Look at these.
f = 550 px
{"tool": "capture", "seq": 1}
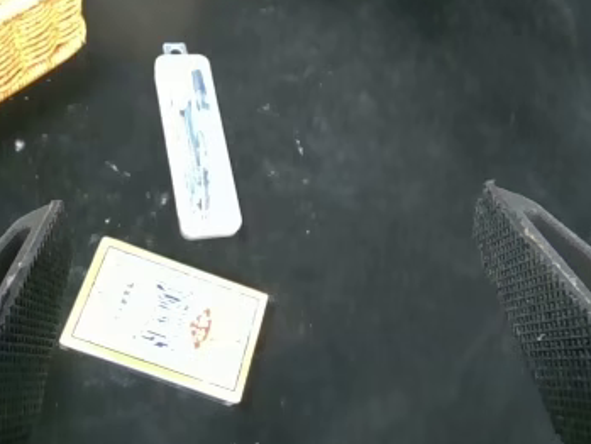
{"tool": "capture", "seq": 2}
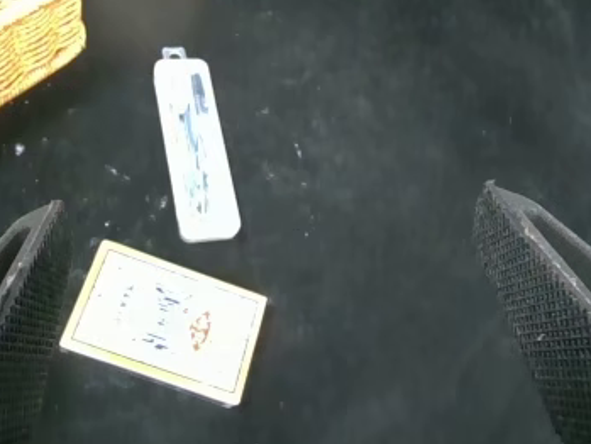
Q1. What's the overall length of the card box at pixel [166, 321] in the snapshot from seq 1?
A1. 10 cm

